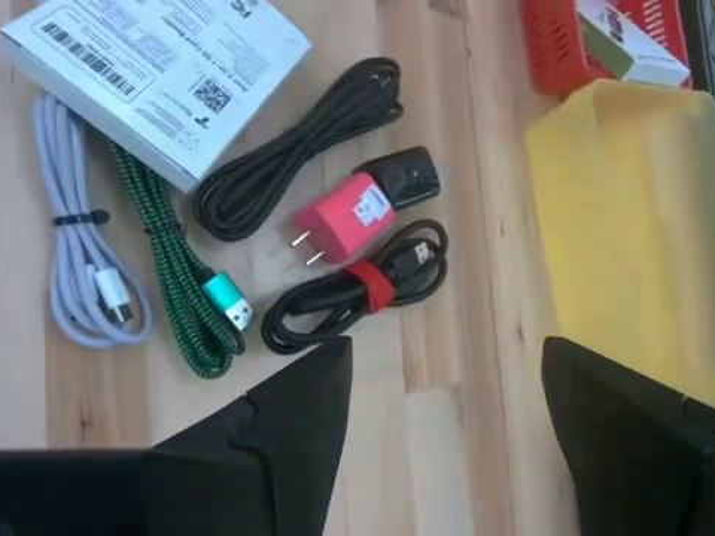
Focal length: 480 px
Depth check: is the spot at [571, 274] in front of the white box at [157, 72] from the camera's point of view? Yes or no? no
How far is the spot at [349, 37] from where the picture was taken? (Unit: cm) about 30.4 centimetres
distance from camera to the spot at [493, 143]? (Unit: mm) about 351 millimetres
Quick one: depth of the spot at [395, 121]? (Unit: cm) about 28.8 centimetres
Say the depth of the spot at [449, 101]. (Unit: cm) about 33.6 centimetres
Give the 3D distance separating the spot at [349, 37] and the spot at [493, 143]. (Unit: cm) about 12.7 centimetres
